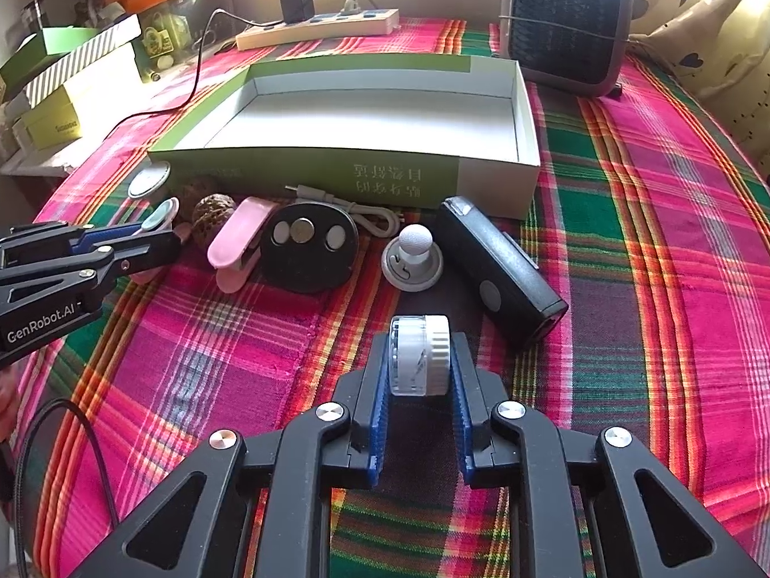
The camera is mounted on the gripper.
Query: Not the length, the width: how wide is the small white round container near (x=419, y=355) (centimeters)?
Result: 1.8 centimeters
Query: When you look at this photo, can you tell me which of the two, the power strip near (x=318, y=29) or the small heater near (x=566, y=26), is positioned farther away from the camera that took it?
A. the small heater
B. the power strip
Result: B.
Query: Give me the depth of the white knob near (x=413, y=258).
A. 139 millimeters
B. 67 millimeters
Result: A.
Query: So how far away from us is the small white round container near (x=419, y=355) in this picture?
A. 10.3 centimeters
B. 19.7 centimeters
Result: A.
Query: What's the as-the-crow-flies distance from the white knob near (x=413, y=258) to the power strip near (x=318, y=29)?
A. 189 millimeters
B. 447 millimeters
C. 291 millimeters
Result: B.
